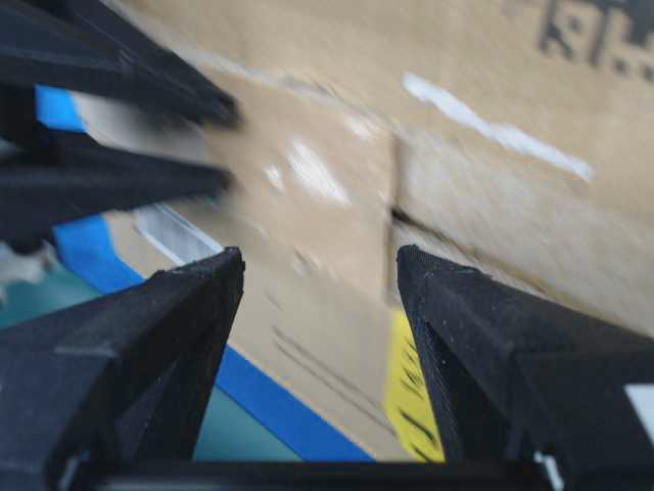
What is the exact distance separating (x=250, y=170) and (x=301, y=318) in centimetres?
5.1

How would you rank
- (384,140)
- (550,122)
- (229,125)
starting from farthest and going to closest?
1. (229,125)
2. (384,140)
3. (550,122)

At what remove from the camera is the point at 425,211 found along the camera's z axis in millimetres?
144

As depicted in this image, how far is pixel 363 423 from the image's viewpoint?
0.208 meters

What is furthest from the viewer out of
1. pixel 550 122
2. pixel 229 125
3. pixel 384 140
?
pixel 229 125

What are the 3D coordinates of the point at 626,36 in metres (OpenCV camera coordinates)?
(0.046, -0.030, 0.096)

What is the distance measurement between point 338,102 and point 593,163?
60mm

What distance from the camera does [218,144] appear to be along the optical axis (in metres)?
0.194

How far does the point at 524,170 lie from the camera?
0.118 m

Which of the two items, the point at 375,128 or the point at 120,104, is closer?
the point at 375,128

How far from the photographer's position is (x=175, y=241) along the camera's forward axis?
0.250m

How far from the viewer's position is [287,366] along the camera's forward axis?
22.9 centimetres

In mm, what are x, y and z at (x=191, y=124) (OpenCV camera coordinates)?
(-38, -36, 200)

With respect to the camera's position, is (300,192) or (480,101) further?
(300,192)

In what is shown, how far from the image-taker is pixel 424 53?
12.3 centimetres

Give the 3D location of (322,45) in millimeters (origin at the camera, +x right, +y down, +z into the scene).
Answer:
(1, -43, 143)

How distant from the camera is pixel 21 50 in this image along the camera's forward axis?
0.147m

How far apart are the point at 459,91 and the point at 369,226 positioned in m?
0.049

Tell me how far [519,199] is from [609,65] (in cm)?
3.1

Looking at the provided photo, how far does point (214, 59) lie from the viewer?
0.579ft

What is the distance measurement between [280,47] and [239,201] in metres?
0.059

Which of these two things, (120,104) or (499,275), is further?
(120,104)

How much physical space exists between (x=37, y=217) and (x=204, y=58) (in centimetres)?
6.2
